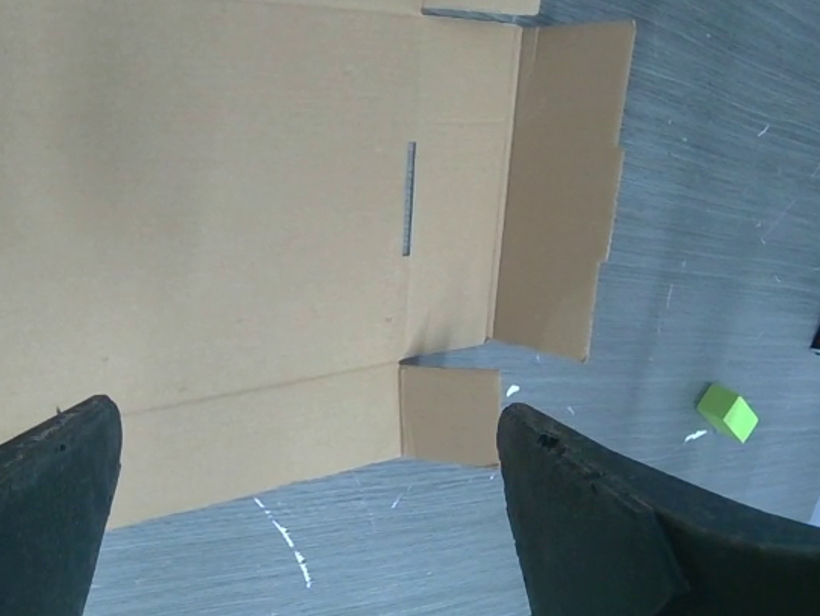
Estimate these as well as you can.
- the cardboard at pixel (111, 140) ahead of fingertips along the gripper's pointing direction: 15.2cm.
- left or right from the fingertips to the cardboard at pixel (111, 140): Left.
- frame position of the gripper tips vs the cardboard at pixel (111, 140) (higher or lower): Lower.
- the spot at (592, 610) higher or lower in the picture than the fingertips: Lower.
